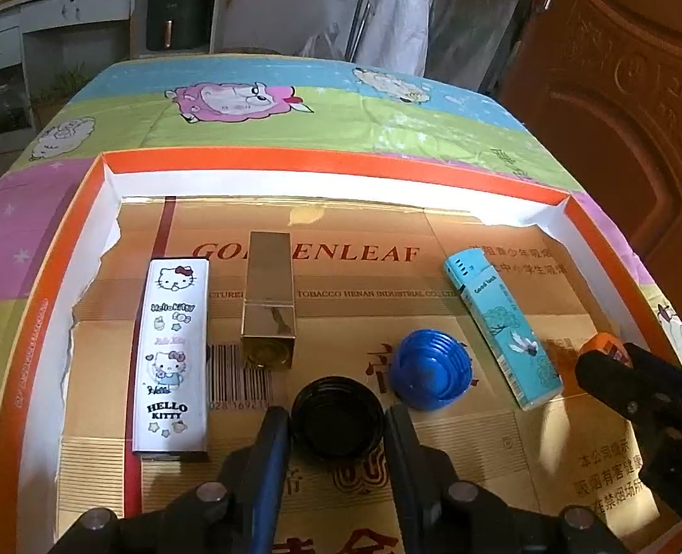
Input: Would the surface at (109,318) be farther from the viewpoint than the surface at (311,61)? (yes/no)
Output: no
Input: Would the surface at (339,144) be farther from the viewpoint than the surface at (244,378)? (yes/no)
Output: yes
Input: Would the surface at (96,52) be farther from the viewpoint than the surface at (356,342)? (yes/no)
Output: yes
